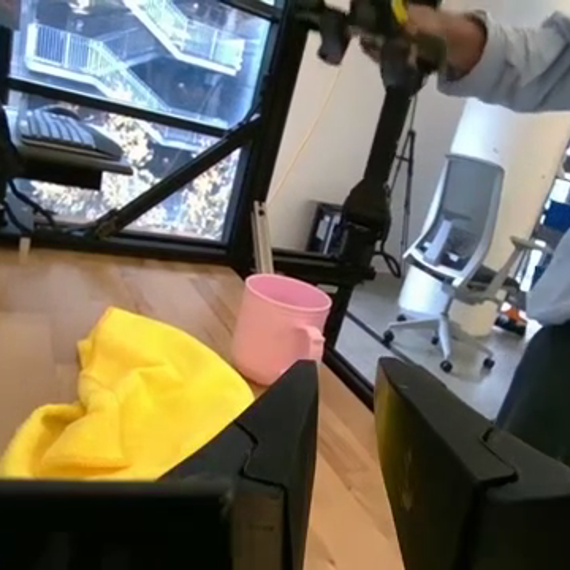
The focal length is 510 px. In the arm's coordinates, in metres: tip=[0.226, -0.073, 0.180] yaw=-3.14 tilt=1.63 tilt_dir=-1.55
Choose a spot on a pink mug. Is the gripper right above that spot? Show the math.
Pink mug: at (279, 339)
Where the gripper would land: below the image
Offset right in the image ≈ 0.002 m
Offset up in the image ≈ 0.344 m
Image right, in the arm's axes = (cos(yaw), sin(yaw)) = (cos(-3.14), sin(-3.14)) = (-1.000, -0.002)
Image up, in the arm's axes = (-sin(yaw), cos(yaw)) = (0.002, -1.000)
Move = offset right · image right + offset up · image up = 0.002 · (-1.000, -0.002) + 0.344 · (0.002, -1.000) = (-0.001, -0.344) m
Goal = tip + move = (0.226, -0.073) + (-0.001, -0.344) = (0.225, -0.417) m
Length of the move = √((-0.001)² + (-0.344)²) = 0.344 m
Lined up (within 0.02 m)? 0.344 ≥ 0.02, so no
